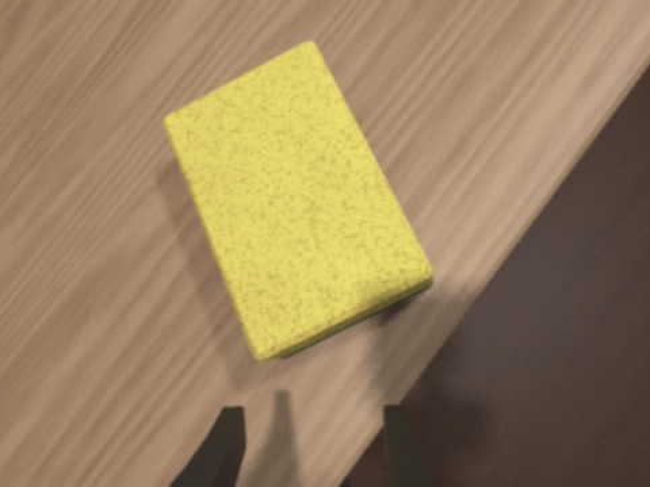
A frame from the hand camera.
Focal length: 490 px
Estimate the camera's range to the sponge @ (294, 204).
Approximately 0.164 metres
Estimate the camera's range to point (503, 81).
Approximately 0.183 metres
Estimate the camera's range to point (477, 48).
Approximately 0.188 metres
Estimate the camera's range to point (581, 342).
Approximately 0.950 metres
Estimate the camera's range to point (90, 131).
Approximately 0.223 metres
